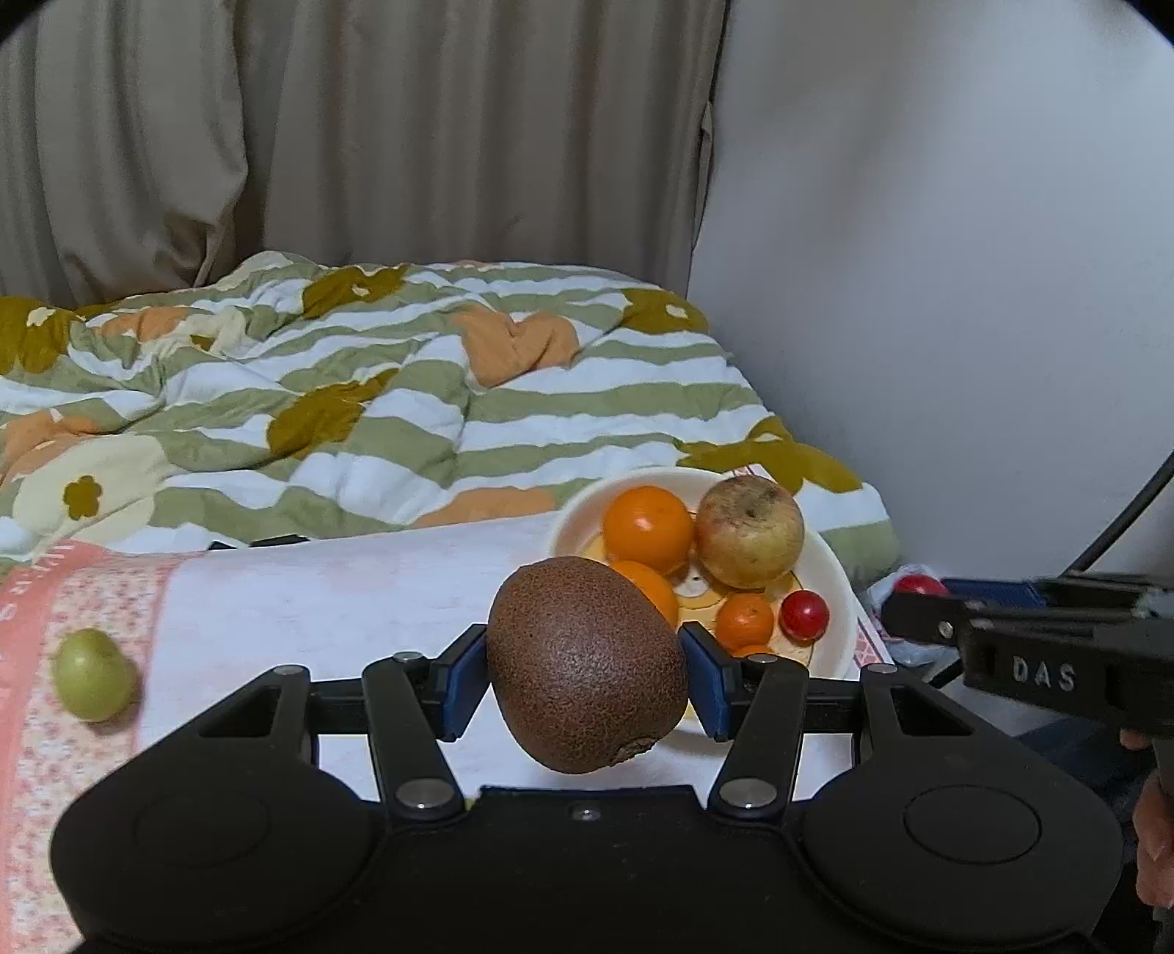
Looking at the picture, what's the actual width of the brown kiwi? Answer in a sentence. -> The span of the brown kiwi from edge to edge is 0.047 meters.
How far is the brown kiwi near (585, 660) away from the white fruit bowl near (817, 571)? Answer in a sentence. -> The white fruit bowl near (817, 571) lies at a distance from the brown kiwi near (585, 660) of about 0.275 meters.
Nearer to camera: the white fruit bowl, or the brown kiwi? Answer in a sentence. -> In this photo, of the white fruit bowl and the brown kiwi, the one closer to the camera is the brown kiwi.
